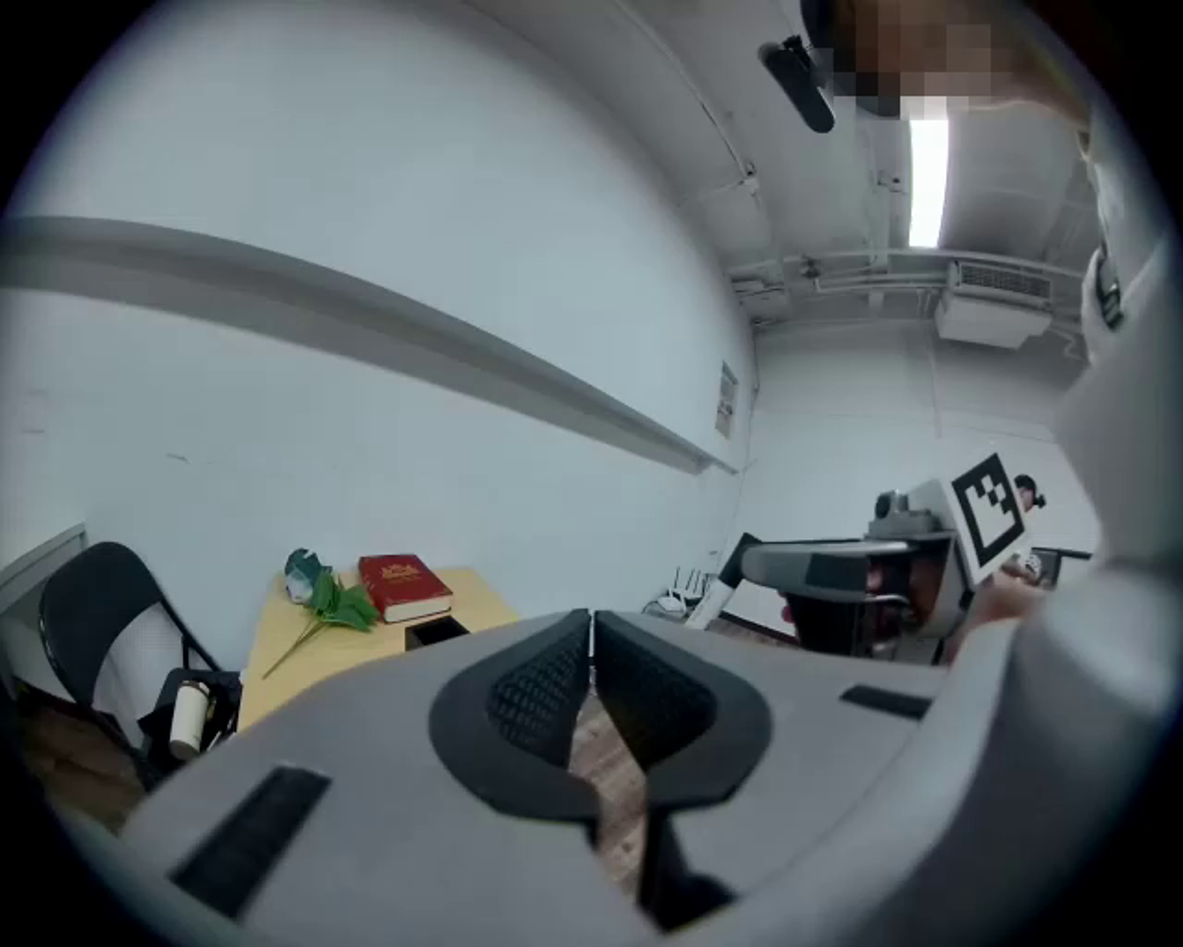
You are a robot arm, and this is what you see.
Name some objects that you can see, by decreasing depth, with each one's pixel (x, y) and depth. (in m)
- red hardcover book: [402, 587], 0.593 m
- black box: [427, 633], 0.405 m

